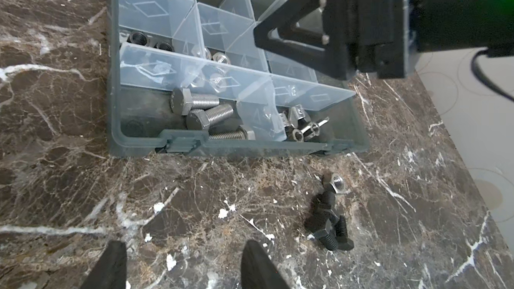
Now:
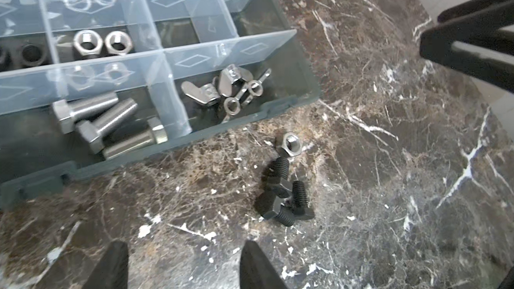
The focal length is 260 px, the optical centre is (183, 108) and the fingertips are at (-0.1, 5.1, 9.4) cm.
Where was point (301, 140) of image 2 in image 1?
[343, 184]
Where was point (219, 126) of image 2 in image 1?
[299, 144]
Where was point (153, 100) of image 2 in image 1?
[239, 113]
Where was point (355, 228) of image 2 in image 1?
[380, 273]
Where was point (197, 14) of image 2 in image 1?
[276, 59]
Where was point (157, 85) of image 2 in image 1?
[246, 103]
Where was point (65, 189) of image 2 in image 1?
[172, 159]
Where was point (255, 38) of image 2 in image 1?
[327, 88]
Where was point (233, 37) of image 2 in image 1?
[313, 82]
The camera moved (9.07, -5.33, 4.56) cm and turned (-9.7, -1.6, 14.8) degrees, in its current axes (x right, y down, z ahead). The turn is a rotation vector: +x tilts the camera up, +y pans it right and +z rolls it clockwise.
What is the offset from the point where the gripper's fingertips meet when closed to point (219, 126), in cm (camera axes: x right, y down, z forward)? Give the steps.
In image 1: (299, 144)
Lens distortion: small
Without the rotation = (299, 144) rotated by (9.7, 1.6, -14.8) degrees = (308, 68)
Parallax in x = 308 − 219 = 89 px
Pixels from centre = 308 − 183 = 125 px
Depth = (focal length × move right − pixels from centre × move ahead) ÷ parallax = (260 × 9.07 − 125 × 4.56) ÷ 89 = (2358.2 − 570) ÷ 89 = 1788.2 ÷ 89 = 20.1 cm
Right of the camera = (x − centre x) × depth ÷ focal length = (219 − 183) × 20.1 ÷ 260 = 2.8 cm
Down from the camera = (y − centre y) × depth ÷ focal length = (126 − 108) × 20.1 ÷ 260 = 1.4 cm
Offset = (right, down, depth) − fingertips = (2.8, 1.4, 20.1) − (-0.1, 5.1, 9.4) = (2.9, -3.7, 10.7) cm
Between the fingers? no
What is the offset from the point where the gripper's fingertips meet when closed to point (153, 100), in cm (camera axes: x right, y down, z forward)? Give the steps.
In image 1: (239, 113)
Lens distortion: small
Without the rotation = (239, 113) rotated by (9.7, 1.6, -14.8) degrees = (241, 53)
Parallax in x = 241 − 153 = 88 px
Pixels from centre = 241 − 183 = 58 px
Depth = (focal length × move right − pixels from centre × move ahead) ÷ parallax = (260 × 9.07 − 58 × 4.56) ÷ 88 = (2358.2 − 264.48) ÷ 88 = 2093.72 ÷ 88 = 23.8 cm
Right of the camera = (x − centre x) × depth ÷ focal length = (153 − 183) × 23.8 ÷ 260 = -2.7 cm
Down from the camera = (y − centre y) × depth ÷ focal length = (100 − 108) × 23.8 ÷ 260 = -0.7 cm
Offset = (right, down, depth) − fingertips = (-2.7, -0.7, 23.8) − (-0.1, 5.1, 9.4) = (-2.6, -5.8, 14.4) cm
Between the fingers? no
